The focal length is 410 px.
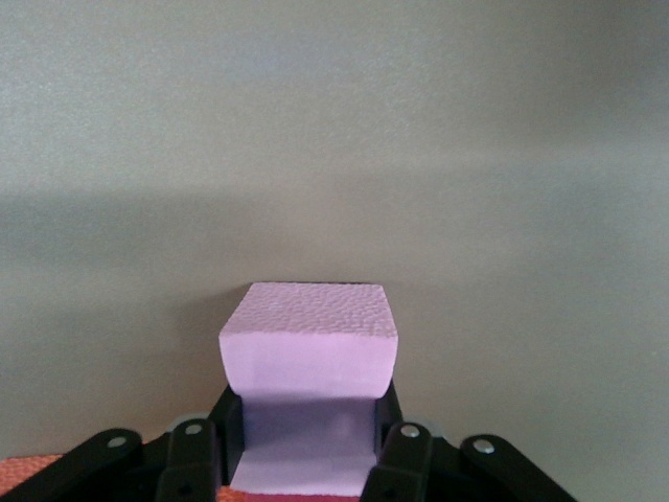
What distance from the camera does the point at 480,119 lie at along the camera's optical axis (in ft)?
0.604

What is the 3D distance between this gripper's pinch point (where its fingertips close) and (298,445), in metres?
0.026

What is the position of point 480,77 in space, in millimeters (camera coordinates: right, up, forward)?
(64, 79, 180)

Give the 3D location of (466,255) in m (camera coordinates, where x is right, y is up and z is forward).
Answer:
(0.064, 0.000, 0.200)

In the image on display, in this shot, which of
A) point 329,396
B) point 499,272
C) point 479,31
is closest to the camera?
point 329,396

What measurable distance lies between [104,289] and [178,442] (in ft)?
0.339

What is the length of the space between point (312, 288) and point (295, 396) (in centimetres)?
5.7

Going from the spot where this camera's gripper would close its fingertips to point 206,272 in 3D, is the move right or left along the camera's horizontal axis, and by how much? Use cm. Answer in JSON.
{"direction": "left", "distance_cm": 5.0}

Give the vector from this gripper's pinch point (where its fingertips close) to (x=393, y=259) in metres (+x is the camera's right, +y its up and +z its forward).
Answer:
(0.037, 0.060, 0.031)

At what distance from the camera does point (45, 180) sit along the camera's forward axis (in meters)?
0.169

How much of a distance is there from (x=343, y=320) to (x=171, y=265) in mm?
89

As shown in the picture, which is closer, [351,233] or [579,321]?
[351,233]

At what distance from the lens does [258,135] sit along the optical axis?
175mm

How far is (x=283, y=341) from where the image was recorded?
13.1 cm

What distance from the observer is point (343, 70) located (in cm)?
17.2

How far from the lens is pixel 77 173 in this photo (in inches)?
6.69

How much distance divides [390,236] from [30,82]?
16.2 cm

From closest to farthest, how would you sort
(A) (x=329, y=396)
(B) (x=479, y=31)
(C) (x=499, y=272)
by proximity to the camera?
(A) (x=329, y=396) → (B) (x=479, y=31) → (C) (x=499, y=272)

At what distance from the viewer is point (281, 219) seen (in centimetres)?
18.5

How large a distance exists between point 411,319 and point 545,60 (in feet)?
0.443

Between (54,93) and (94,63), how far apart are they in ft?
0.067

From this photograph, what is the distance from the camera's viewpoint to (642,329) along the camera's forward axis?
22.2 cm

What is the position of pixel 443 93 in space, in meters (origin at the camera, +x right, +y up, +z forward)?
(0.047, 0.072, 0.180)

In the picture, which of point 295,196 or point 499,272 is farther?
point 499,272

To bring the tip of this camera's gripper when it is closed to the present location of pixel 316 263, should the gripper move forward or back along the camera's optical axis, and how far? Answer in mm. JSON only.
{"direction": "forward", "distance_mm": 27}

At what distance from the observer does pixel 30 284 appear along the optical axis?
179 millimetres
